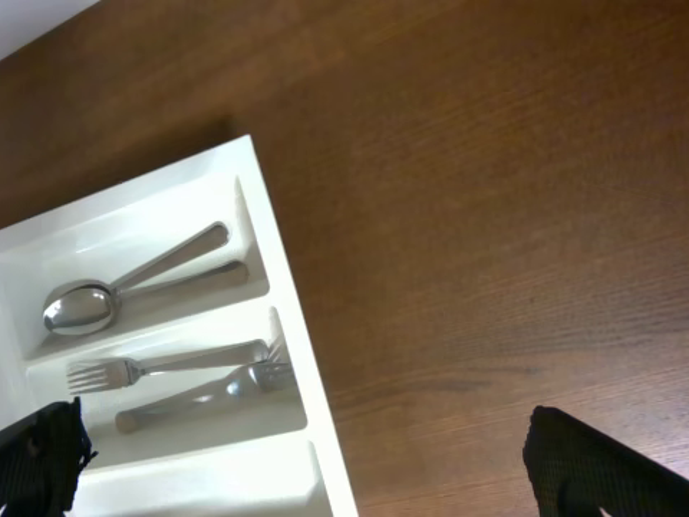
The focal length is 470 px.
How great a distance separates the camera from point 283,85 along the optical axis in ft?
1.249

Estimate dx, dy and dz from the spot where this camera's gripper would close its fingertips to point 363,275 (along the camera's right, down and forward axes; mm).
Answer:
(24, -21, 281)

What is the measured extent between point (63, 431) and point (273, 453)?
1.103ft

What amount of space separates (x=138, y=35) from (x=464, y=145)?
0.989ft

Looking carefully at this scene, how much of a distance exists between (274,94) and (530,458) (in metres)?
0.349

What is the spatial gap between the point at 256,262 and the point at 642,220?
0.285 m

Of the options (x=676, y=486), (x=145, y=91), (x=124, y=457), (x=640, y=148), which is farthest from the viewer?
(x=145, y=91)

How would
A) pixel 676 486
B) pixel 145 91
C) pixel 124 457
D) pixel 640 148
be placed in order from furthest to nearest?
pixel 145 91 > pixel 124 457 > pixel 640 148 > pixel 676 486

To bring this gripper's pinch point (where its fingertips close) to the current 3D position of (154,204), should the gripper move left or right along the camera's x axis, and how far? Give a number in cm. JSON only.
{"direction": "left", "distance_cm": 14.5}

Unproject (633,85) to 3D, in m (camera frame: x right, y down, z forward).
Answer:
(0.199, -0.120, 0.339)

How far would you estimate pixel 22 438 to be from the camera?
0.231 feet

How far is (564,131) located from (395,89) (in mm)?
126

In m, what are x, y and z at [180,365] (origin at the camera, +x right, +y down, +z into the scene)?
(-0.146, 0.095, 0.401)

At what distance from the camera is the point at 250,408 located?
38.4 cm

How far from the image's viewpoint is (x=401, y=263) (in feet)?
1.216

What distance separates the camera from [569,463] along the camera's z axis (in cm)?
8.3

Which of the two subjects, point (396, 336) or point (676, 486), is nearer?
point (676, 486)

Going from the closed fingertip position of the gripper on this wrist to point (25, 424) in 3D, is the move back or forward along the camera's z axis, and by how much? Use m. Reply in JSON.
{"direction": "back", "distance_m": 0.020}

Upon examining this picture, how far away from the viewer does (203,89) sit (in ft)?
1.289

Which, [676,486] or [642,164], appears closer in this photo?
[676,486]

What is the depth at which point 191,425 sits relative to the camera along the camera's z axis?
391 millimetres

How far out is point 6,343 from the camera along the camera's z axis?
0.432m

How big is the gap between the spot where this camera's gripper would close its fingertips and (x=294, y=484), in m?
0.336

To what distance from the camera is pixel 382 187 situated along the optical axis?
371 millimetres

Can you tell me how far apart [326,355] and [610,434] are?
213mm

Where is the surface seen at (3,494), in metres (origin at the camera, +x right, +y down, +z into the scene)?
(-0.053, 0.036, 0.067)

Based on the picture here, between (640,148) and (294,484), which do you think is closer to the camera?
(640,148)
